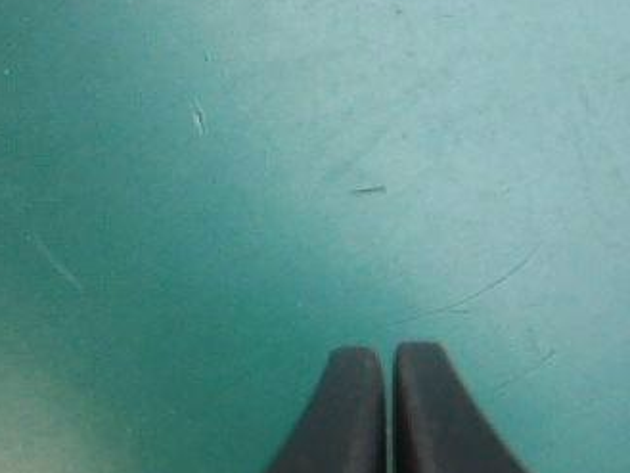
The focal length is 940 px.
### What's the range from the camera to pixel [205, 177]? Reply in plain English.
About 261 mm from the camera.

### How far into the scene is pixel [190, 324], counting from the camera? Reply in plain English.
It's roughly 259 mm from the lens.

### Tell me the distance between pixel [548, 368] and pixel [190, 324]. Reply in plain English.
It's about 97 mm.

